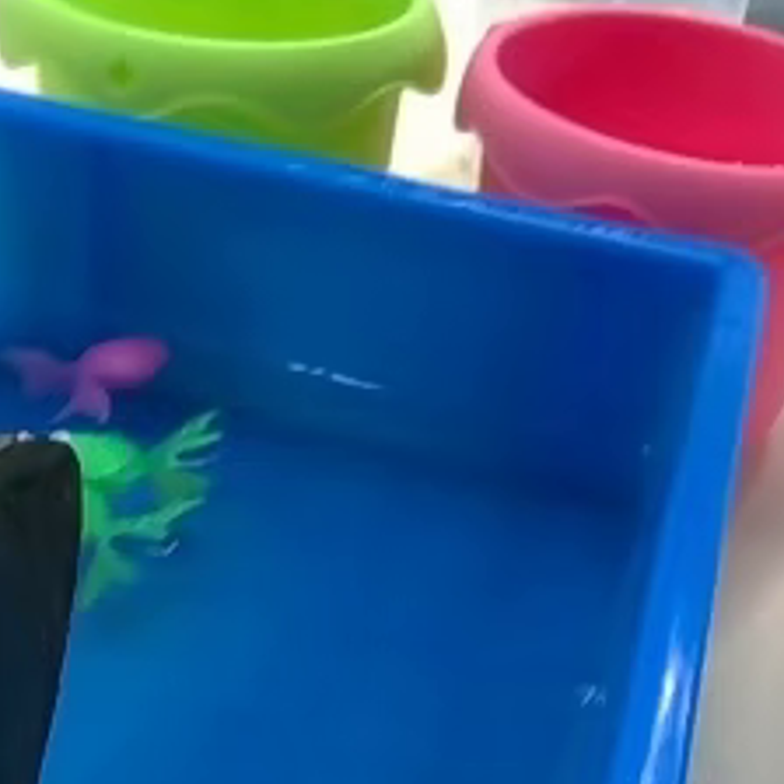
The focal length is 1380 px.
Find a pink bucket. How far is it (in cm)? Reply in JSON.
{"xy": [761, 138], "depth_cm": 39.3}
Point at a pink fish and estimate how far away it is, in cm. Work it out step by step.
Location: (117, 365)
Opposite edges: (22, 388), (151, 376)
Apparent span = sqrt((151 - 22)^2 + (388 - 376)^2) = 130 px
Actual span ≈ 3.2 cm
Depth = focal length * actual span / apparent span = 1380 * 3.2 / 130 = 34.0 cm
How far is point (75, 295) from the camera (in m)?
0.335
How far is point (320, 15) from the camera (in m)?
0.405
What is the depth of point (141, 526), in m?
0.305
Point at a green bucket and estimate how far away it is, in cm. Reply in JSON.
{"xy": [225, 5], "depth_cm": 41.2}
